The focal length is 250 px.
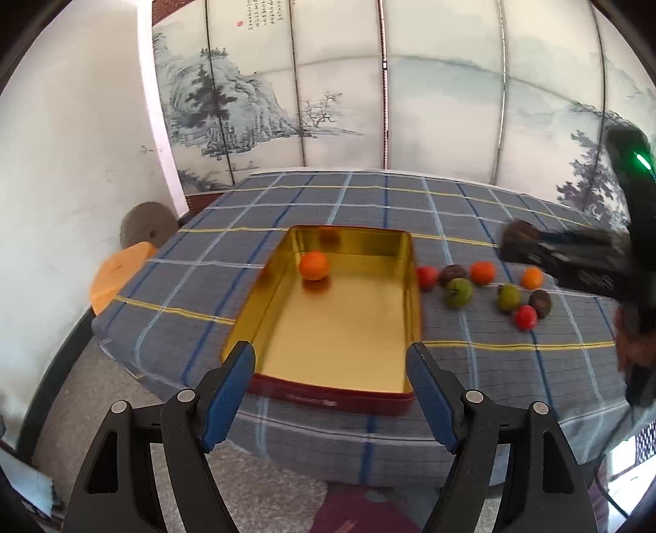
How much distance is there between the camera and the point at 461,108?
2.384 ft

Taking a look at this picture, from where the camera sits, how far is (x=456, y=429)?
59 mm

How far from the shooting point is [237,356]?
92 millimetres

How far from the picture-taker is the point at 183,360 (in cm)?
25.2

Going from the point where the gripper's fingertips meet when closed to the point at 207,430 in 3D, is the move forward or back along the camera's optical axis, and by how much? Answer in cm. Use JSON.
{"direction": "back", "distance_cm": 7.2}

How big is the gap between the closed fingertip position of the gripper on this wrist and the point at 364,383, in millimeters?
124

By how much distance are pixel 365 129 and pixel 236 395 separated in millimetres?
1116

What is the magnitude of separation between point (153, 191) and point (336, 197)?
5.079ft

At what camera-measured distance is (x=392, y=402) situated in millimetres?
175

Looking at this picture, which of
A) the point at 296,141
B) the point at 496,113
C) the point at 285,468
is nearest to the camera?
the point at 285,468

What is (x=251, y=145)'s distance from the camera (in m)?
1.247

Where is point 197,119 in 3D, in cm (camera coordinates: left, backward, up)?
(79.9, -115.9, 96.4)

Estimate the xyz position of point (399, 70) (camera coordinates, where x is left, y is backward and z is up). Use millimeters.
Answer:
(-268, -697, 794)

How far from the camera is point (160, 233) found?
141.7cm

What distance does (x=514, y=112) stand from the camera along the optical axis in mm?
634

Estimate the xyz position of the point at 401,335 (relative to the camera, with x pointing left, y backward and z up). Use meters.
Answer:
(-0.081, -0.268, -0.064)

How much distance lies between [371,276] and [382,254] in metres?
0.047

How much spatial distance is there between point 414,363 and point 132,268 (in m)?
0.930

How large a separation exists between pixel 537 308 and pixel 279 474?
80.5 centimetres

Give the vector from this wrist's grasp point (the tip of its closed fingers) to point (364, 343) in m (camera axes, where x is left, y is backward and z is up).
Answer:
(-0.038, -0.134, -0.037)

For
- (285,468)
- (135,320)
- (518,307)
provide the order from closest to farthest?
(285,468)
(518,307)
(135,320)

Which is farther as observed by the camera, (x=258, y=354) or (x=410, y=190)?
(x=410, y=190)

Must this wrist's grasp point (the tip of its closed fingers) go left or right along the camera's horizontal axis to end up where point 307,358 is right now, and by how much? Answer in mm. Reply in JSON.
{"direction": "left", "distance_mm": 23}

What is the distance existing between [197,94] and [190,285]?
4.613 ft

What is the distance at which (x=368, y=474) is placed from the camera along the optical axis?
16.7 cm

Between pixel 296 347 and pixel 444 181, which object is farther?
pixel 444 181

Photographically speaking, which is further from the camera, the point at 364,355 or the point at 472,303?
the point at 472,303
